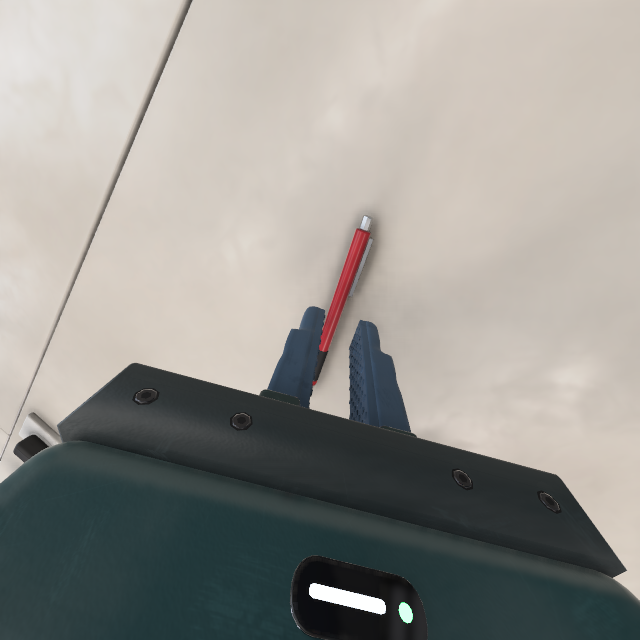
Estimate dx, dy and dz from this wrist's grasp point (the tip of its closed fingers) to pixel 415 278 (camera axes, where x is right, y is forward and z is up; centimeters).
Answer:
(4.7, 0.6, 3.0)

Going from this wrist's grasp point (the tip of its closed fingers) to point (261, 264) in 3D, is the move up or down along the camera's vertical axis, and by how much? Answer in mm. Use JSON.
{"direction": "up", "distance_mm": 44}

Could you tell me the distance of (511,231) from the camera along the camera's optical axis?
5.34 inches

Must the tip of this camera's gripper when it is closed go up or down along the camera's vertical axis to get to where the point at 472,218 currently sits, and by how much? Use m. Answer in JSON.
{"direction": "up", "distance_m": 0.058}

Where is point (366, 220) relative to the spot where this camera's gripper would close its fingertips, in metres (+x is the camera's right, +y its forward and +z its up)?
(0.016, -0.005, 0.060)

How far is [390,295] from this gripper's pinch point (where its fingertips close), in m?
0.043

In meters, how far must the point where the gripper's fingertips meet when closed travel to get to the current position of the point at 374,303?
0.036

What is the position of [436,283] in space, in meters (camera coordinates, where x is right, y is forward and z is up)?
(0.069, 0.156, 0.022)

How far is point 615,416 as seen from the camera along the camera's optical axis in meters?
0.156

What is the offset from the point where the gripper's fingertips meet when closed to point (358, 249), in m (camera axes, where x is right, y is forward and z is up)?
(0.012, 0.001, 0.046)

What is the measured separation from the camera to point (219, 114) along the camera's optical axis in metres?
0.155

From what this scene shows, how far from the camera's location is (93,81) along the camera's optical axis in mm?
169

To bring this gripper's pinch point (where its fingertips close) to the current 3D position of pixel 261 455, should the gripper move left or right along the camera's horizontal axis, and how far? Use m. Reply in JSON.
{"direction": "left", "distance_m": 0.022}

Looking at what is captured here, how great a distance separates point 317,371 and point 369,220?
0.362 ft

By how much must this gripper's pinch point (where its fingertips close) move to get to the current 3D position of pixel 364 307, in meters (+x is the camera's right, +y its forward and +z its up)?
(0.019, 0.023, 0.013)

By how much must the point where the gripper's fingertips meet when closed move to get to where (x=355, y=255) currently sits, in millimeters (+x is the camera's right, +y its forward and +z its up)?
(11, 3, 43)

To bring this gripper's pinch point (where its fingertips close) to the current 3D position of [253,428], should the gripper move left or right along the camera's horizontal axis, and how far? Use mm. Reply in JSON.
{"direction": "left", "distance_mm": 24}

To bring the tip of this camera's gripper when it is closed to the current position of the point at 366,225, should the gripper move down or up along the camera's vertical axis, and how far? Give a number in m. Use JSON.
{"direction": "up", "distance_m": 0.058}
